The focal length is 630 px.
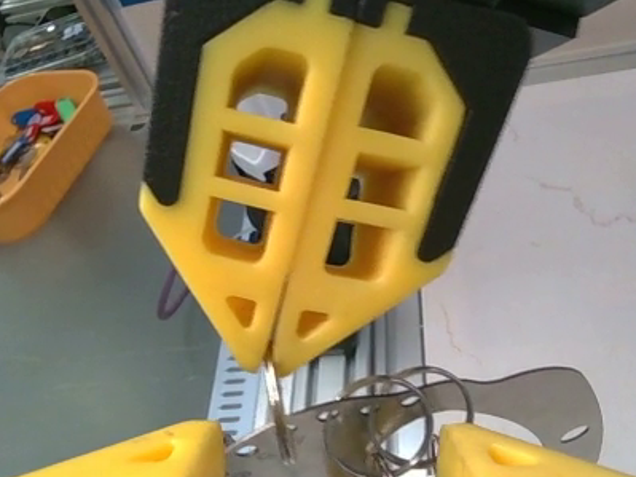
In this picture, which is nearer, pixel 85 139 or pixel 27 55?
pixel 85 139

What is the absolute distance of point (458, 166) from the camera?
9.5 cm

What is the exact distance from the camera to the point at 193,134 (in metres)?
0.091

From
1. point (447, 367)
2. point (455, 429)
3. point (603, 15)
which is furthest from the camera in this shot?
point (603, 15)

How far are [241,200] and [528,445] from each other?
53 millimetres

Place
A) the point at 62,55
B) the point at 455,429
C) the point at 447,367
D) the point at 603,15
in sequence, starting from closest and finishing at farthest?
the point at 455,429 → the point at 447,367 → the point at 603,15 → the point at 62,55

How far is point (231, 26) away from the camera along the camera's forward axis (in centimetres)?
8.6

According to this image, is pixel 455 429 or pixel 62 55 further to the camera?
pixel 62 55

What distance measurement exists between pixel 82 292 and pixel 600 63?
1.951ft

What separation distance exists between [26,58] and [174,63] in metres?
0.965

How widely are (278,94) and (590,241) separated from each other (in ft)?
1.561

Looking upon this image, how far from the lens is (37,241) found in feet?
2.269

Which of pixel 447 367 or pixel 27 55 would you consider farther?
pixel 27 55

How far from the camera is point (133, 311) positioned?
0.590 metres

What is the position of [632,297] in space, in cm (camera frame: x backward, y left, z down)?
(-47.5, -24.0, 4.5)

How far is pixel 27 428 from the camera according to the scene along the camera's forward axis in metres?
0.537

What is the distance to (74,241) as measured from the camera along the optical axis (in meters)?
0.676

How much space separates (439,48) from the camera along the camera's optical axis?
8.8 centimetres

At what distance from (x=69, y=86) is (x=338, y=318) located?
0.794 metres

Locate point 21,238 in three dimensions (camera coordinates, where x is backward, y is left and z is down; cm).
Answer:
(-69.4, 32.9, 0.0)

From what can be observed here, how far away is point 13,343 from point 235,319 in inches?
22.76

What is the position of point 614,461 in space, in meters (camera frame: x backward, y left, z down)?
(-0.405, -0.192, 0.145)

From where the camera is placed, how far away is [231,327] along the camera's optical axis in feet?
0.346
